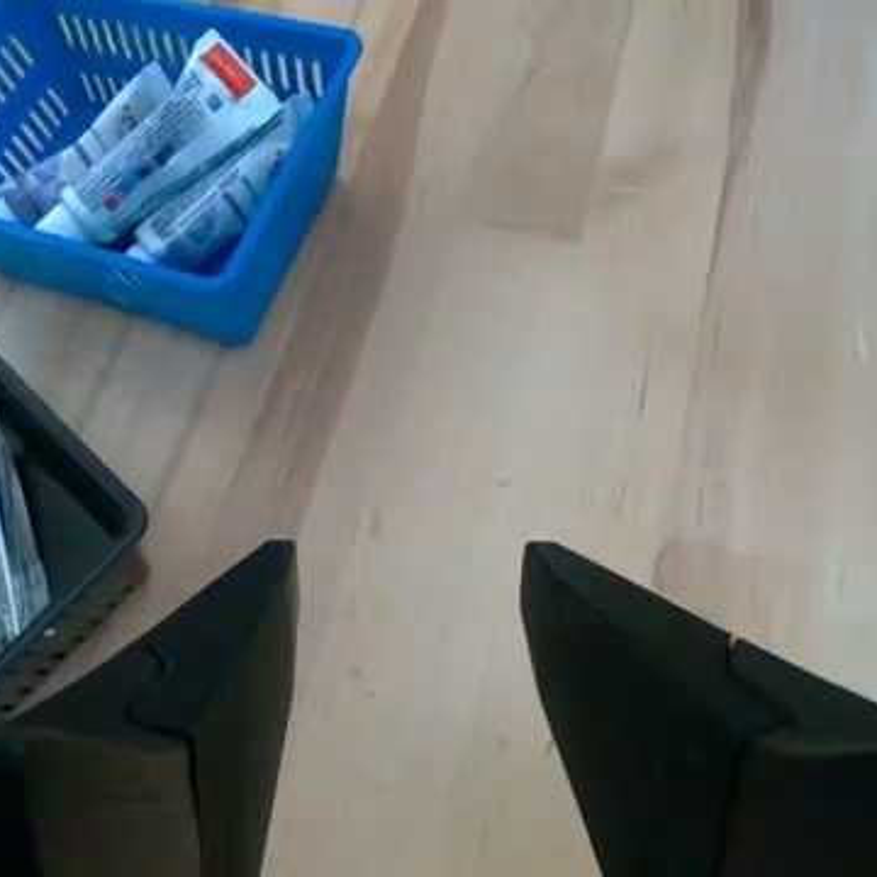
| the blue bin seen at (47, 57) alignment move from the gripper's centerline | 13.3cm left, 9.6cm up. |
| forward TCP travel left to the blue bin seen at (47, 57) | 26.0cm. |
